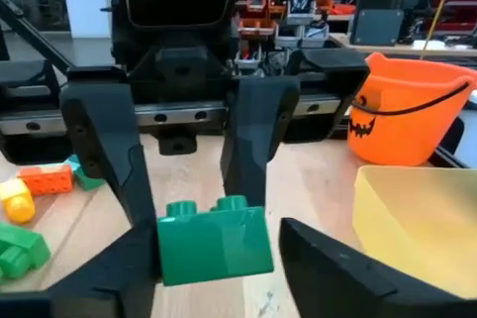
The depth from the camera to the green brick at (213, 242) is 9.5 centimetres.
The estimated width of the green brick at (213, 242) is 2.0 centimetres.
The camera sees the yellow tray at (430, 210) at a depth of 36.0 centimetres.
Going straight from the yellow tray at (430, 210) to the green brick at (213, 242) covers 37.5 centimetres.
